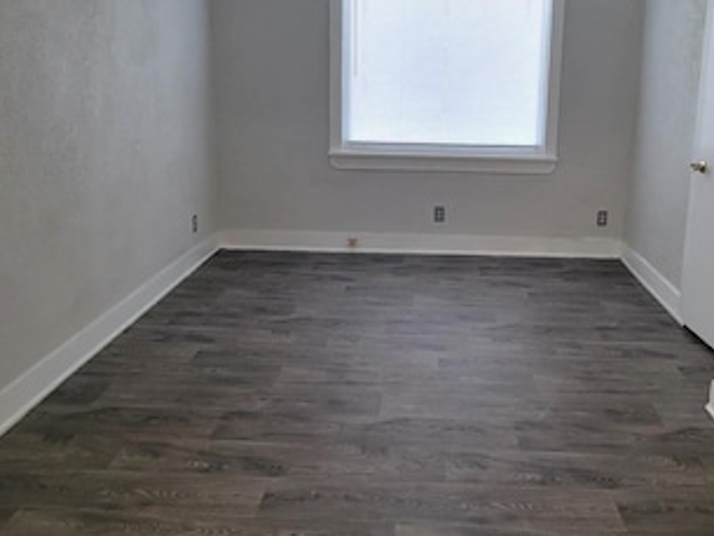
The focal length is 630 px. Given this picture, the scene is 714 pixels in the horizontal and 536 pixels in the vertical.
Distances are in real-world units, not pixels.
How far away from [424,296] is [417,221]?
0.99m

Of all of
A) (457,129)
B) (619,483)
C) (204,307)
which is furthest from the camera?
(457,129)

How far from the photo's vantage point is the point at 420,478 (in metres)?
2.29

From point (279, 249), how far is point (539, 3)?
2.64 m

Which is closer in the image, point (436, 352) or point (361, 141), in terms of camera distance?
point (436, 352)

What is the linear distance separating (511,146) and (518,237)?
0.70 meters

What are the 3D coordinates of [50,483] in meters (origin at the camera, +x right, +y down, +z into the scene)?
(-0.98, 0.68, 2.37)

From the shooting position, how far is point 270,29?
4.44 meters

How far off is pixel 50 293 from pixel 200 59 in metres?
2.10

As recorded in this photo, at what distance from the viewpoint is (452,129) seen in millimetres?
4591

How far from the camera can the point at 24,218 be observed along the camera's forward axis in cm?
267

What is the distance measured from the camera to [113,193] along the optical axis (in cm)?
337

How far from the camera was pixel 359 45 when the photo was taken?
446 cm

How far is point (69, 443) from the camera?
2582 millimetres

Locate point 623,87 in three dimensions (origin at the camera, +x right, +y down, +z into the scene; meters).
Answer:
(1.95, -1.32, 4.27)

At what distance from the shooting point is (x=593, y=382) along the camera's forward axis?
9.45 ft

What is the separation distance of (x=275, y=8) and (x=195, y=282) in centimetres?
196

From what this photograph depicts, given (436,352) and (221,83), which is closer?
(436,352)

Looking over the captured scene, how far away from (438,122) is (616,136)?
1.33 meters

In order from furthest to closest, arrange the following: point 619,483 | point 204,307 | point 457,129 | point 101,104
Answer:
point 457,129
point 204,307
point 101,104
point 619,483

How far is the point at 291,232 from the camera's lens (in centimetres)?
490

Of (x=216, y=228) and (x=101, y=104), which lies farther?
(x=216, y=228)

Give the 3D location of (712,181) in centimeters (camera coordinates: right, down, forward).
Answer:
(184, -44, 302)
